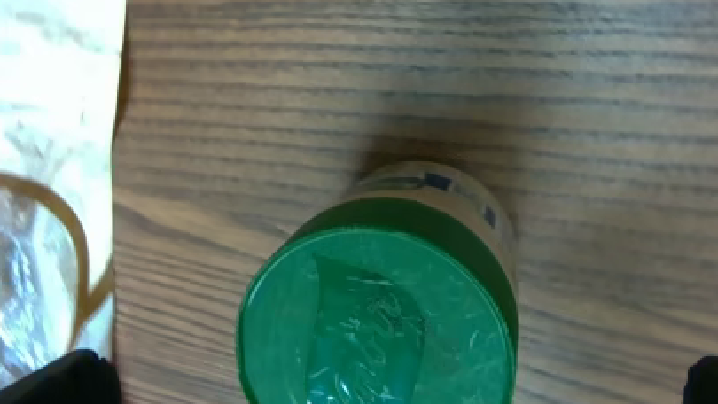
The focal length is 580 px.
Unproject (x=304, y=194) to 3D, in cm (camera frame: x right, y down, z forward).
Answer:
(-2.0, -0.3, 21.8)

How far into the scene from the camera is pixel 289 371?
133mm

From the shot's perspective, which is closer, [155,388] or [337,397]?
[337,397]

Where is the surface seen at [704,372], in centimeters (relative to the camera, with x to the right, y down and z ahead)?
(5.4, 2.7, 8.6)

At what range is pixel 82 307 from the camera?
243 millimetres

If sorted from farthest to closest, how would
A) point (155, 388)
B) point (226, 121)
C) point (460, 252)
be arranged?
point (155, 388) > point (226, 121) > point (460, 252)

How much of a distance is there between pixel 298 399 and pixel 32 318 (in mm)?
154

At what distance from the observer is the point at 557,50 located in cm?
18.3

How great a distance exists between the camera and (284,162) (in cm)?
21.7

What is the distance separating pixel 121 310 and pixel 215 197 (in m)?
0.07

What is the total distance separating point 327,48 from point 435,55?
39 millimetres

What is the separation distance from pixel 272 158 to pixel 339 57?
0.05 metres

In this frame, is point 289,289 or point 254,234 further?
point 254,234

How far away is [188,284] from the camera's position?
0.788ft

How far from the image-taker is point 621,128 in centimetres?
18.3

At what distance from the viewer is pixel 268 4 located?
20.4cm

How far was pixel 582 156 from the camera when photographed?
189 mm

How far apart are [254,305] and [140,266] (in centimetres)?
12.9

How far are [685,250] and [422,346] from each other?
4.58 inches

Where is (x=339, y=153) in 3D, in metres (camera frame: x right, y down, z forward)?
(-0.007, -0.018, 0.211)

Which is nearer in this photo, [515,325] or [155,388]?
[515,325]

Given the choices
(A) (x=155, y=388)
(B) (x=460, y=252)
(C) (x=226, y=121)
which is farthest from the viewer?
(A) (x=155, y=388)

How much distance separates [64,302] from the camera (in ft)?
0.79
